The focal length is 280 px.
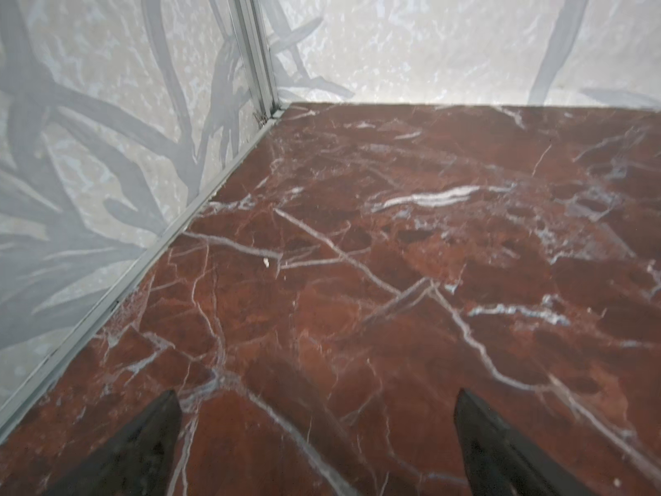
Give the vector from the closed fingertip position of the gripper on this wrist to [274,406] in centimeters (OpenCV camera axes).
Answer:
(-2.7, 3.3, 6.1)

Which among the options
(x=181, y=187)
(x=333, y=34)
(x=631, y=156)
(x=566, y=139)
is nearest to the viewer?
(x=631, y=156)

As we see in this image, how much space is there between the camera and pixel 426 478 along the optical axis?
0.131 meters

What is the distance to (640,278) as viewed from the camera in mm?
188

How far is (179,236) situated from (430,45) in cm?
37.8

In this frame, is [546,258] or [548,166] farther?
[548,166]

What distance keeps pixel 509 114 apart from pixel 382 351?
0.322 m

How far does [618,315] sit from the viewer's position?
17.4 centimetres

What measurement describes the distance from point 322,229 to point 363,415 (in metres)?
0.138

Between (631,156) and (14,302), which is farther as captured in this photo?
(631,156)

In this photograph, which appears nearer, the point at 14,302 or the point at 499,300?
the point at 499,300

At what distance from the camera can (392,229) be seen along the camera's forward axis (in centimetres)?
23.6

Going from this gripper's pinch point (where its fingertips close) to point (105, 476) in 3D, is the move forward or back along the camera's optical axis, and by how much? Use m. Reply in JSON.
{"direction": "back", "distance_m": 0.033}

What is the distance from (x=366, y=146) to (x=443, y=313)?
0.679 ft

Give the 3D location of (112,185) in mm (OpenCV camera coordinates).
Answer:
(-222, -59, 272)

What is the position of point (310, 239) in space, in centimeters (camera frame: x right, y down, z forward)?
(-1.7, -0.7, 23.7)

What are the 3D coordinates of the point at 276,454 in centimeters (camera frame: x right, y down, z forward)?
(-2.8, 9.8, 14.1)

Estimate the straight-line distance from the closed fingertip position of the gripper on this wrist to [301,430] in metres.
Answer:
0.067

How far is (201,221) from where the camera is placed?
26.4 centimetres

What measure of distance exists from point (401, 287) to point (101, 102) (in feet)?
1.021

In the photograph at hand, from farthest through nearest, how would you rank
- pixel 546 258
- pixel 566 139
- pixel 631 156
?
pixel 566 139 → pixel 631 156 → pixel 546 258

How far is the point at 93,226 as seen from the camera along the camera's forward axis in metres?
0.259

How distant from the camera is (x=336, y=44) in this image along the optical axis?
1.309 ft

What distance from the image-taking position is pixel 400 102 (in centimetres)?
42.6

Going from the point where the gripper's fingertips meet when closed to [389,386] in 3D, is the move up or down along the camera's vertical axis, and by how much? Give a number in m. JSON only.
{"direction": "down", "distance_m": 0.022}

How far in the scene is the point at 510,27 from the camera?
337 millimetres

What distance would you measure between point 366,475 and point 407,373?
51mm
